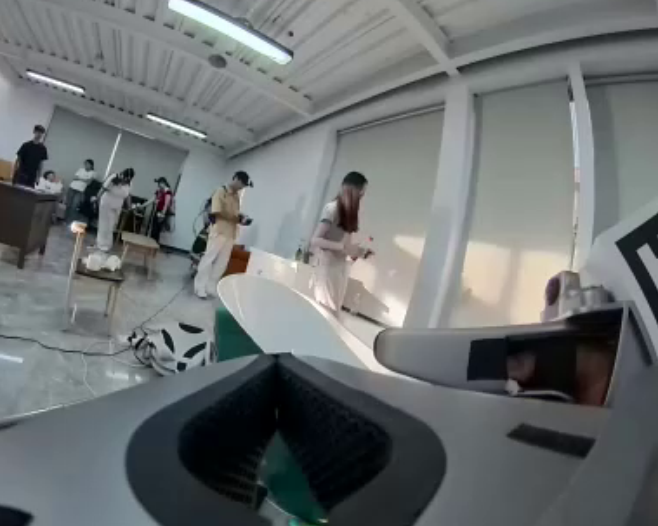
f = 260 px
**Question:** Estimate how far the point at column 122, row 141 lies from the point at column 374, row 316 in the physical scene. Report lengths in m. A rough figure will do.
**Answer:** ~5.3 meters

**Question:** Let me know the depth of the point at column 309, row 214. Report lengths in m. A rough figure will do.
**Answer:** It's 3.3 meters away.

**Question:** Measure the point at column 478, row 177 to the point at column 309, row 214, straight line. Report lengths in m. A rough figure will do.
**Answer:** That's roughly 2.0 meters.

**Question:** The point at column 450, row 18 from the point at column 353, row 124, distance? Report lengths in m. A rough figure will do.
**Answer:** About 1.7 meters.

**Question:** Give the depth of the point at column 353, row 124 relative to the camera. Report lengths in m. A rough figure will do.
**Answer:** It's about 3.1 meters away.

**Question:** What's the distance from my viewpoint to the point at column 450, row 18? Report lengths in m. A rough figure will do.
**Answer:** I'd say 1.5 meters.

**Question:** Looking at this photo, what's the depth of the point at column 374, row 316? Report lengths in m. A rough figure will do.
**Answer:** It's about 2.6 meters away.

